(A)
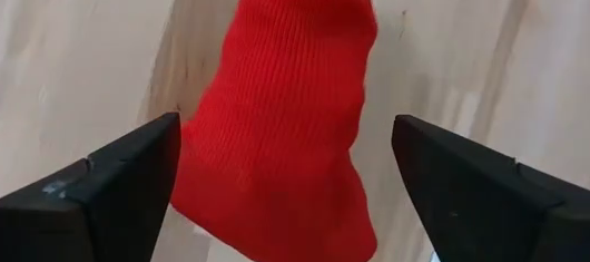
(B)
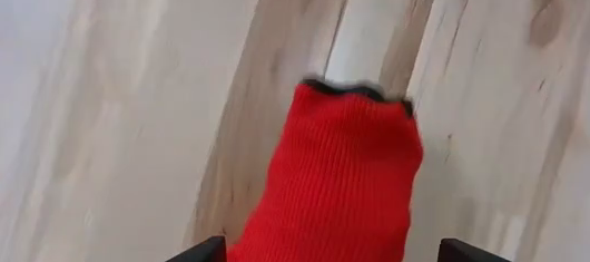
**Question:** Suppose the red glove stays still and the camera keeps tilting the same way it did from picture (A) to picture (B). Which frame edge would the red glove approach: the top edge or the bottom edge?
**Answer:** The bottom edge

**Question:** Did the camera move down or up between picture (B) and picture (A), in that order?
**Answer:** Down

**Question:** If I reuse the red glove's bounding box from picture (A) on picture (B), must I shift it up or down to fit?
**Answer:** Down

